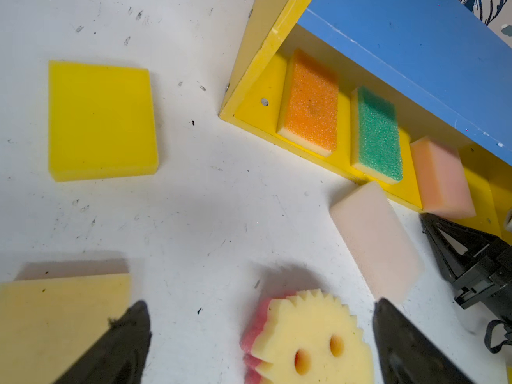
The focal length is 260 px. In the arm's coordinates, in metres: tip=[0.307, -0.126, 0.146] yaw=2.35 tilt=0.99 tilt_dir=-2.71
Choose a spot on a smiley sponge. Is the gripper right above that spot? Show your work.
Smiley sponge: at (309, 350)
Spot straight below the gripper: (176, 302)
Gap right in the image ≈ 0.096 m
Gap up in the image ≈ -0.032 m
Image right, in the arm's axes = (cos(yaw), sin(yaw)) = (cos(2.35), sin(2.35)) = (-0.703, 0.711)
Image up, in the arm's axes = (-sin(yaw), cos(yaw)) = (-0.711, -0.703)
Move = gap right · image right + gap up · image up = 0.096 · (-0.703, 0.711) + (-0.032) · (-0.711, -0.703) = (-0.045, 0.091) m
Target = tip + move = (0.307, -0.126) + (-0.045, 0.091) = (0.262, -0.035) m
Distance to move = √((-0.045)² + 0.091²) = 0.102 m
Lined up (within 0.02 m)? 0.102 ≥ 0.02, so no
